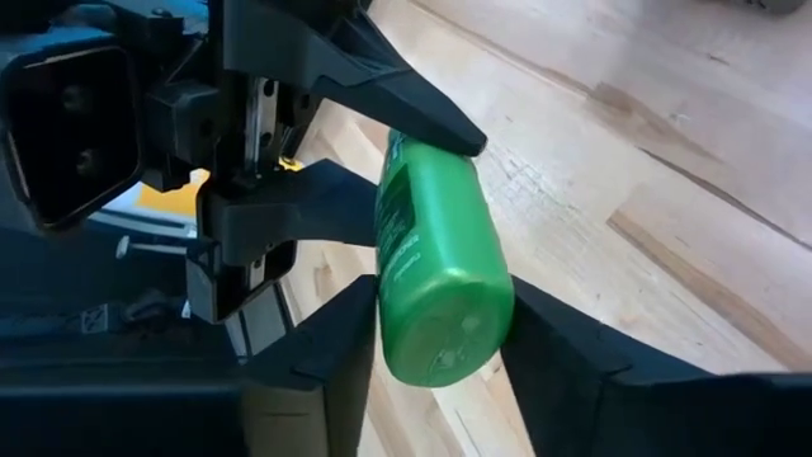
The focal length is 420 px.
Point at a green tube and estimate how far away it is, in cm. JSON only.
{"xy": [447, 284], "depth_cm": 7.8}
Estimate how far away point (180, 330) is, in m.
0.693
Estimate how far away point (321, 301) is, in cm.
46.1
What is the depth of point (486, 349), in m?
0.088
